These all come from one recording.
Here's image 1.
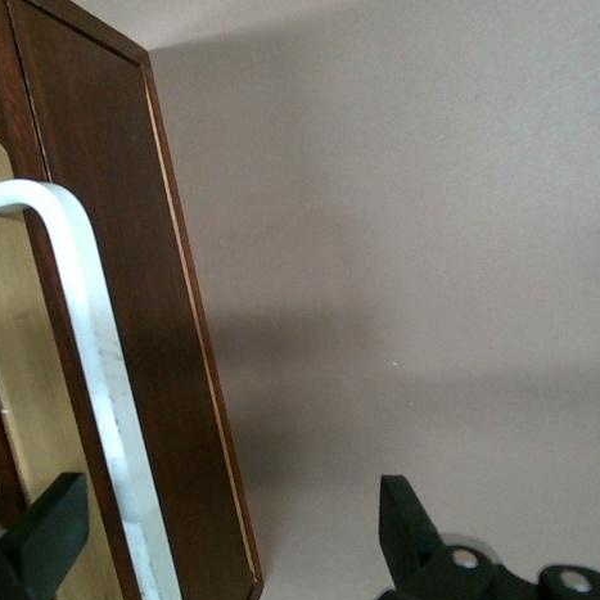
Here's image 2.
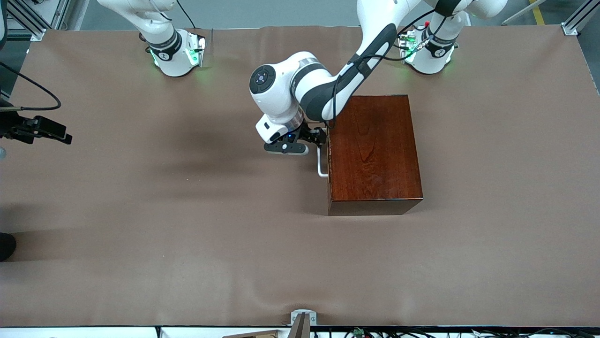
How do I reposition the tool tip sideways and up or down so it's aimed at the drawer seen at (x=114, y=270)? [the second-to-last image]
58 mm left and 76 mm up

